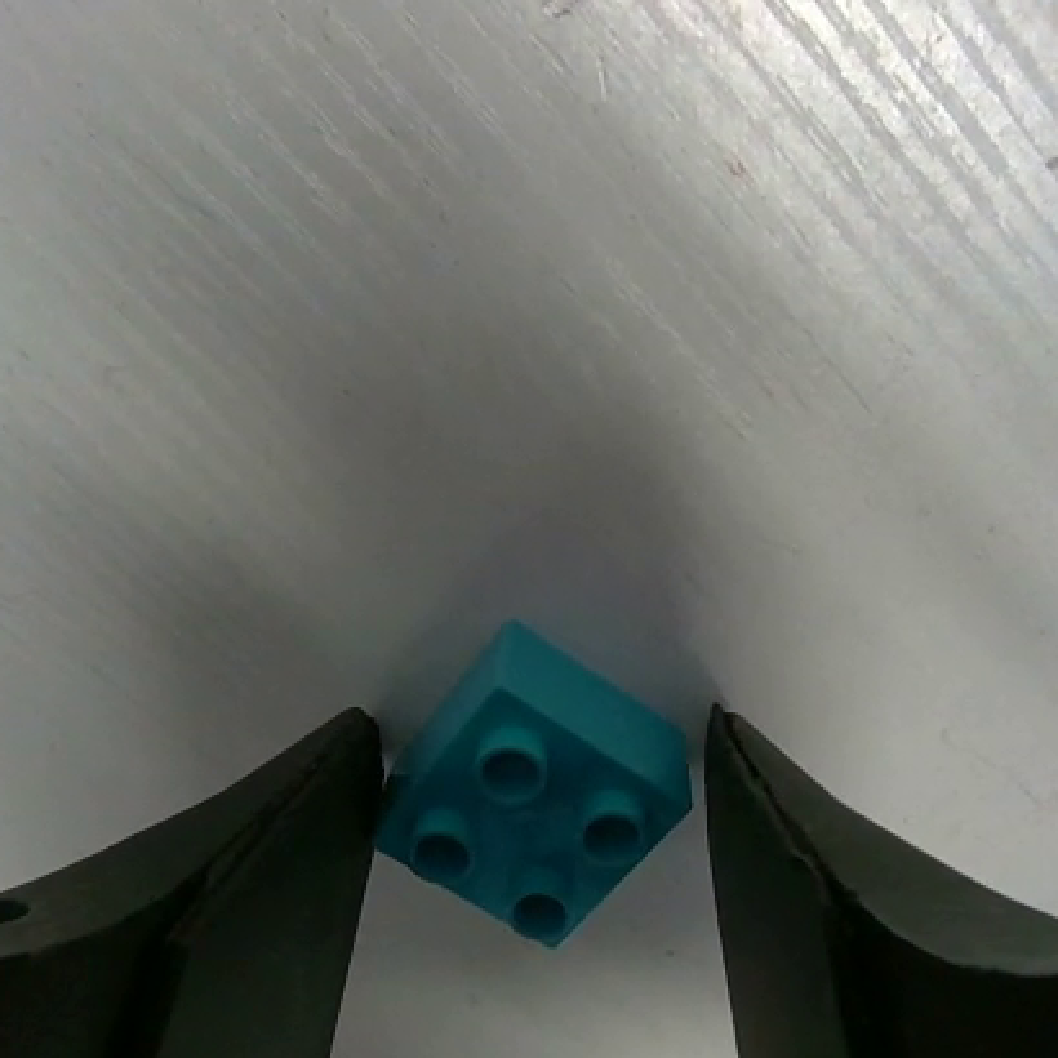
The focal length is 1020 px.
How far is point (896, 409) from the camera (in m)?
0.13
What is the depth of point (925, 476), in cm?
13.1
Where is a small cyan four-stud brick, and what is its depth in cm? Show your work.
Location: (535, 816)
Opposite edges: (467, 899), (610, 685)
Size in pixels = √((610 - 467)² + (899 - 685)²) = 257 px
Physical size ≈ 3.6 cm
Depth = focal length · physical size / size in pixels = 1020 · 3.6 / 257 = 14.3 cm
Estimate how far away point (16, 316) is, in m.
0.12
